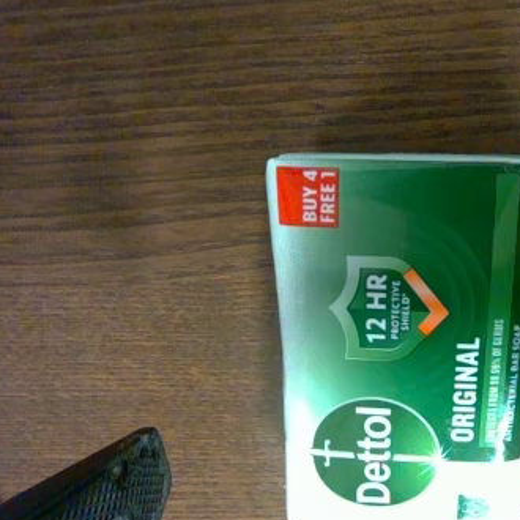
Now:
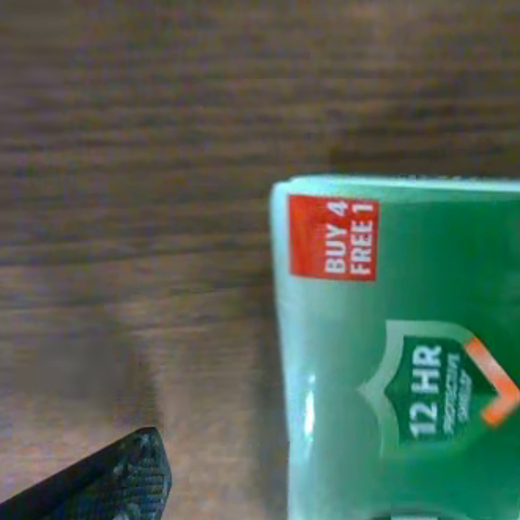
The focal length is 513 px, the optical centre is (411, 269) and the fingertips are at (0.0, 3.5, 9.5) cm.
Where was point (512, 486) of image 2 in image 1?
[445, 384]
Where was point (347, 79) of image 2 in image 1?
[329, 81]
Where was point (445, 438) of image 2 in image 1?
[392, 345]
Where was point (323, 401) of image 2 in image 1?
[304, 316]
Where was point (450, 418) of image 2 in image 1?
[395, 329]
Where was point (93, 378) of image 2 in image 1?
[145, 315]
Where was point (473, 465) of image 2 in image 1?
[414, 367]
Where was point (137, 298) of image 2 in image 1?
[175, 252]
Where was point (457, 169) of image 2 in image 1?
[415, 147]
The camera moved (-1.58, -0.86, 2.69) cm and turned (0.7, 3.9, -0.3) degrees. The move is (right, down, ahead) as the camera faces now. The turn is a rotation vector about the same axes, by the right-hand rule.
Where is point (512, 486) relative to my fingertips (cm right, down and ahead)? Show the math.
Same point in image 1: (445, 384)
Lens distortion: small
Corrected for the turn = (445, 384) rotated by (-0.7, -3.9, 0.3) degrees = (409, 390)
Disparity in x = 409 − 512 = -103 px
Pixels from centre = 409 − 411 = -2 px
Depth = (focal length × move right − pixels from centre × move ahead) ÷ disparity = (513 × (-1.58) − (-2) × 2.69) ÷ (-103) = (-810.54 − (-5.38)) ÷ (-103) = -805.16 ÷ (-103) = 7.8 cm
Right of the camera = (x − centre x) × depth ÷ focal length = (512 − 411) × 7.8 ÷ 513 = 1.5 cm
Down from the camera = (y − centre y) × depth ÷ focal length = (486 − 269) × 7.8 ÷ 513 = 3.3 cm
Offset = (right, down, depth) − fingertips = (1.5, 3.3, 7.8) − (0.0, 3.5, 9.5) = (1.5, -0.2, -1.7) cm
Is that point where the fingertips would close? yes
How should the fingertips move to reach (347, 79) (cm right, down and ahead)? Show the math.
Same point in image 1: (329, 81)
Lens distortion: small
Corrected for the turn = (329, 81) rotated by (-0.7, -3.9, 0.3) degrees = (294, 85)
Disparity in x = 294 − 347 = -53 px
Pixels from centre = 294 − 411 = -117 px
Depth = (focal length × move right − pixels from centre × move ahead) ÷ disparity = (513 × (-1.58) − (-117) × 2.69) ÷ (-53) = (-810.54 − (-314.73)) ÷ (-53) = -495.81 ÷ (-53) = 9.4 cm
Right of the camera = (x − centre x) × depth ÷ focal length = (347 − 411) × 9.4 ÷ 513 = -1.2 cm
Down from the camera = (y − centre y) × depth ÷ focal length = (79 − 269) × 9.4 ÷ 513 = -3.5 cm
Offset = (right, down, depth) − fingertips = (-1.2, -3.5, 9.4) − (0.0, 3.5, 9.5) = (-1.2, -7.0, -0.1) cm
Is that point where the fingertips would close? no
